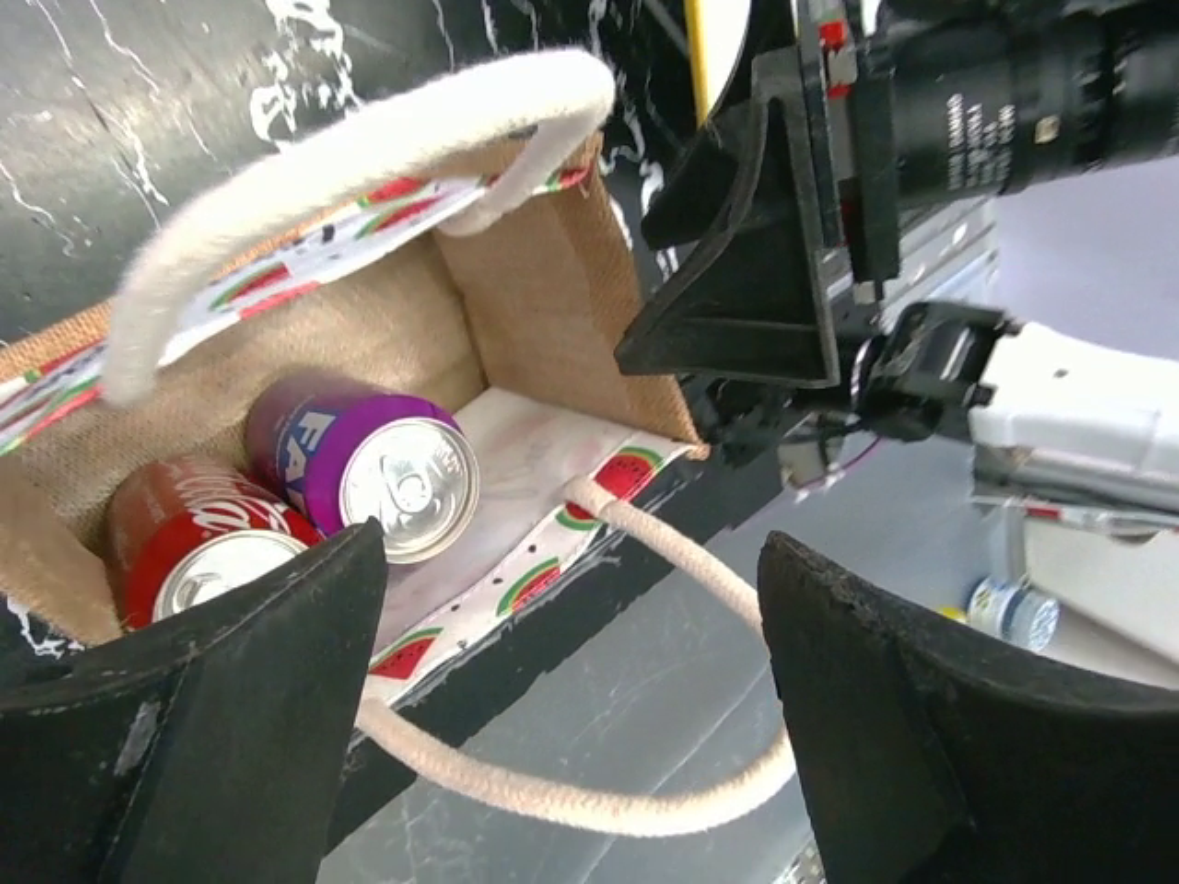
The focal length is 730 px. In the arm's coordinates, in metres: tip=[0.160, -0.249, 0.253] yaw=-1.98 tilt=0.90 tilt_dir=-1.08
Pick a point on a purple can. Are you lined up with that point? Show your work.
Purple can: at (374, 468)
Going straight down, the gripper lands at: (345, 441)
Error right in the image ≈ 0.008 m
Error up in the image ≈ -0.010 m
Image right, in the arm's axes = (cos(yaw), sin(yaw)) = (cos(-1.98), sin(-1.98)) = (-0.398, -0.917)
Image up, in the arm's axes = (-sin(yaw), cos(yaw)) = (0.917, -0.398)
Move = error right · image right + error up · image up = 0.008 · (-0.398, -0.917) + (-0.010) · (0.917, -0.398) = (-0.012, -0.003) m
New position = tip + move = (0.160, -0.249) + (-0.012, -0.003) = (0.148, -0.252) m
Distance to move = √((-0.012)² + (-0.003)²) = 0.012 m
Lined up (within 0.02 m)? 0.012 < 0.02, so yes
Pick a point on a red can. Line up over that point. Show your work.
Red can: at (190, 547)
Going straight down, the gripper lands at: (345, 441)
Error right in the image ≈ -0.052 m
Error up in the image ≈ -0.027 m
Image right, in the arm's axes = (cos(yaw), sin(yaw)) = (cos(-1.98), sin(-1.98)) = (-0.398, -0.917)
Image up, in the arm's axes = (-sin(yaw), cos(yaw)) = (0.917, -0.398)
Move = error right · image right + error up · image up = -0.052 · (-0.398, -0.917) + (-0.027) · (0.917, -0.398) = (-0.004, 0.058) m
New position = tip + move = (0.160, -0.249) + (-0.004, 0.058) = (0.156, -0.191) m
Distance to move = √((-0.004)² + 0.058²) = 0.058 m
Lined up before moving (within 0.02 m)? 0.058 ≥ 0.02, so no
